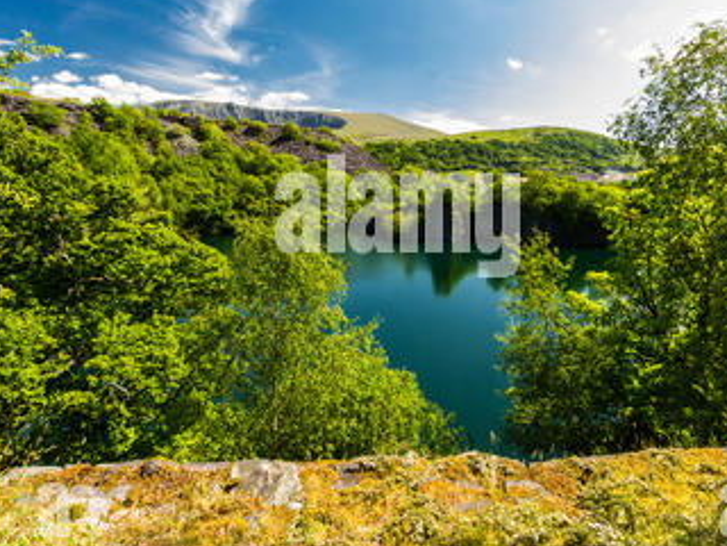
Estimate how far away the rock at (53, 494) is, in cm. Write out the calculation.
Endpoints: (36, 494), (70, 494)
Real size: about 36.6 cm
Size in the image = 70 - 36 = 34 px
Focal length: about 360 px
Depth = focal length * real size / size in the image = 360 * 36.6 / 34 = 387.5 cm
